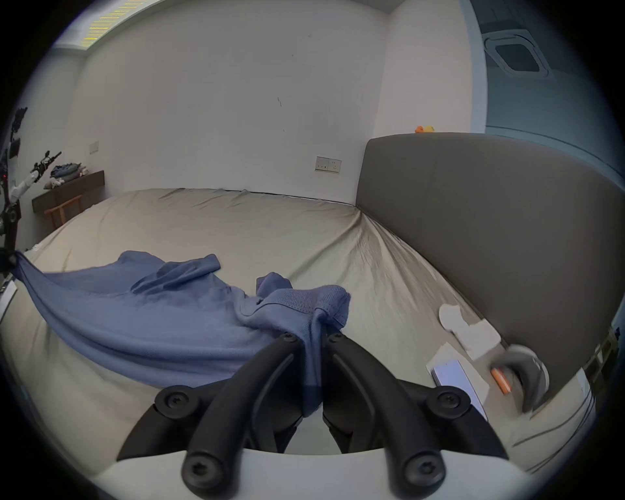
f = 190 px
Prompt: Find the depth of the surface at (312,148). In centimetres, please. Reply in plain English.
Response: In camera coordinates, the surface at (312,148) has a depth of 114.0 cm.

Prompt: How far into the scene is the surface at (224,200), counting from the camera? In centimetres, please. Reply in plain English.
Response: The estimated depth of the surface at (224,200) from the camera is 94.7 cm.

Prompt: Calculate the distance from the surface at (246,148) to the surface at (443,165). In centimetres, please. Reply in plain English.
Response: distance from the surface at (246,148) to the surface at (443,165) is roughly 113.3 cm

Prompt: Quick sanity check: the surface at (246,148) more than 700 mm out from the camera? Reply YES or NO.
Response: YES

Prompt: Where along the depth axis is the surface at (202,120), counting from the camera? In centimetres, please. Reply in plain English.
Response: The surface at (202,120) has a depth from the camera of 90.6 cm.

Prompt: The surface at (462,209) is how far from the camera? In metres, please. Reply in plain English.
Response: The camera is separated from the surface at (462,209) by 0.446 m.

